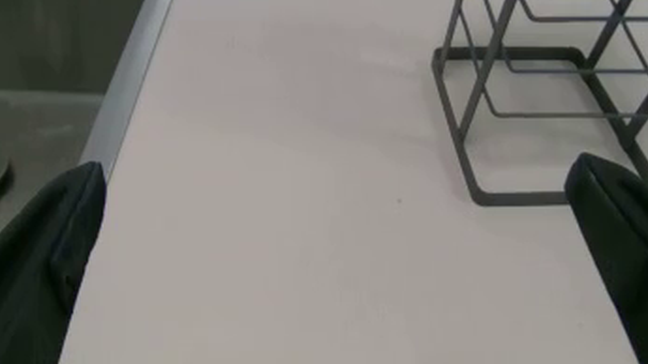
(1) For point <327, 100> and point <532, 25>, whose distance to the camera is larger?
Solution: Point <532, 25> lies farther out.
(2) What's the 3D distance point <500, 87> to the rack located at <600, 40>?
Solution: It comes to 84 millimeters.
